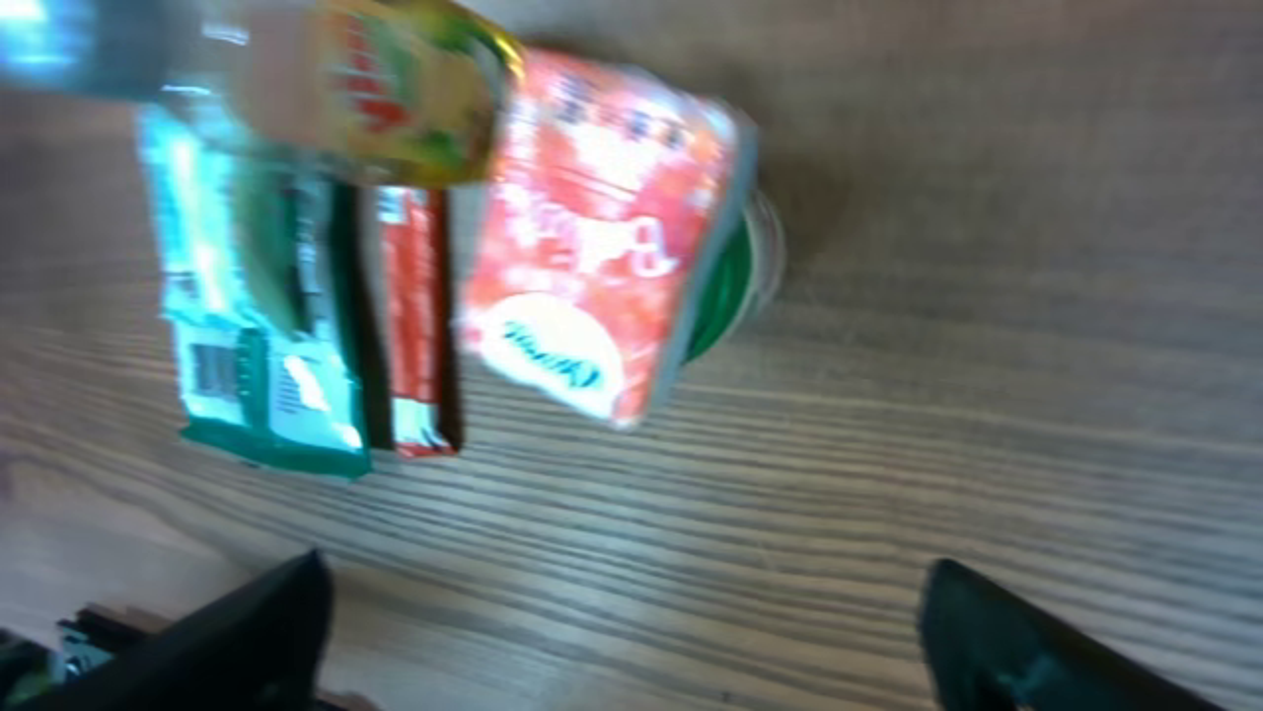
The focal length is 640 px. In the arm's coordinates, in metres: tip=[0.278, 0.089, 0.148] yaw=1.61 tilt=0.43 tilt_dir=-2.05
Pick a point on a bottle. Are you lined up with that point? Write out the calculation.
Bottle: pixel (362, 79)
Spot straight below the gripper: (787, 360)
Offset right in the image ≈ -0.105 m
Offset up in the image ≈ 0.089 m
Image right, in the arm's axes = (cos(yaw), sin(yaw)) = (cos(1.61), sin(1.61)) = (-0.039, 0.999)
Image up, in the arm's axes = (-sin(yaw), cos(yaw)) = (-0.999, -0.039)
Move = offset right × image right + offset up × image up = -0.105 × (-0.039, 0.999) + 0.089 × (-0.999, -0.039) = (-0.085, -0.108) m
Target = tip + move = (0.278, 0.089) + (-0.085, -0.108) = (0.193, -0.019) m
Distance to move = √((-0.085)² + (-0.108)²) = 0.137 m
Lined up (within 0.02 m)? 0.137 ≥ 0.02, so no
